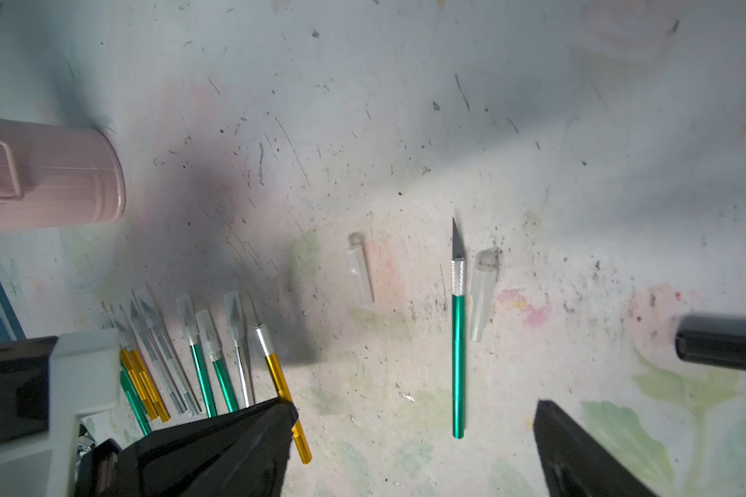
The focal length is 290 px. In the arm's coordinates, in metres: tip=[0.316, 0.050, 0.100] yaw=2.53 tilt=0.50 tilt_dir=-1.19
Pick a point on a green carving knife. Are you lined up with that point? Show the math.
Green carving knife: pixel (457, 341)
Spot straight below the gripper: (467, 314)
Gap right in the picture: about -0.005 m
Gap up in the picture: about -0.018 m
Picture right, in the arm's axes = (cos(yaw), sin(yaw)) = (cos(2.53), sin(2.53)) = (-0.819, 0.574)
Picture up, in the arm's axes = (-sin(yaw), cos(yaw)) = (-0.574, -0.819)
Move = gap right * picture right + gap up * picture up = -0.005 * (-0.819, 0.574) + (-0.018) * (-0.574, -0.819) = (0.014, 0.012) m
Target = tip + move = (0.316, 0.050) + (0.014, 0.012) = (0.330, 0.062) m
Length of the move = sqrt(0.014^2 + 0.012^2) = 0.018 m
Lined up (within 0.02 m)? 0.018 < 0.02, so yes
